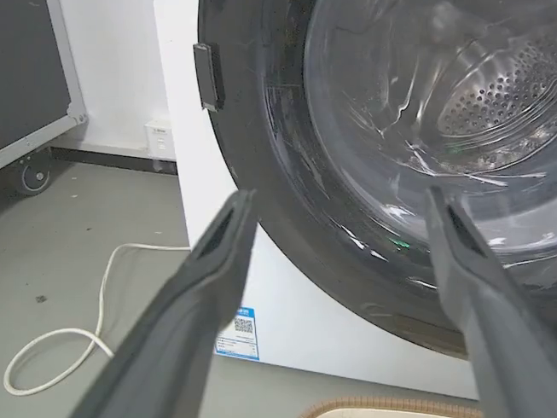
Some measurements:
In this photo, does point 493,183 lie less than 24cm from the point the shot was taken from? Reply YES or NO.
NO
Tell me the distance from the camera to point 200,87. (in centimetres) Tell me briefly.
39.2cm or so.
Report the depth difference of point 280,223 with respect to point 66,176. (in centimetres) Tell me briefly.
-83.9cm, approximately.
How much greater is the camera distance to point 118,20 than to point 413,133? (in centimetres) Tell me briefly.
Point 118,20 is farther by 61.4cm.
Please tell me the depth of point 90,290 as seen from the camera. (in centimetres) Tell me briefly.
Its depth is about 87.2cm.
